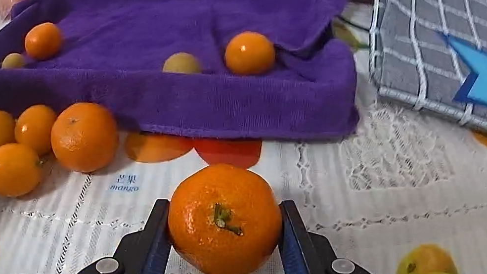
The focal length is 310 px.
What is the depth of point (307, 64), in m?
0.210
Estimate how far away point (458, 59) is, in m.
0.203
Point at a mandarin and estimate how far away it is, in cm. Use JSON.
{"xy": [33, 125], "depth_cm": 16.2}
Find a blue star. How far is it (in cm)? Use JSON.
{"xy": [484, 85], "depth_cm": 17.7}
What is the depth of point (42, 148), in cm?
16.6
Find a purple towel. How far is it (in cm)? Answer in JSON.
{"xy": [121, 27], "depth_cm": 28.6}
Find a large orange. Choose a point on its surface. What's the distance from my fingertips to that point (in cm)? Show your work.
Where the fingertips would meet: pixel (227, 215), depth ~ 12.9 cm
Large orange: pixel (225, 219), depth ~ 9.5 cm
Ahead = object depth - fingertip depth = 9.5 - 12.9 = -3.4 cm
Right of the fingertips ~ -0.1 cm
Down from the fingertips ~ -0.8 cm
Distance = sqrt(ahead**2 + right**2 + down**2) = sqrt((-3.4)**2 + (-0.1)**2 + (-0.8)**2) = 3.5 cm
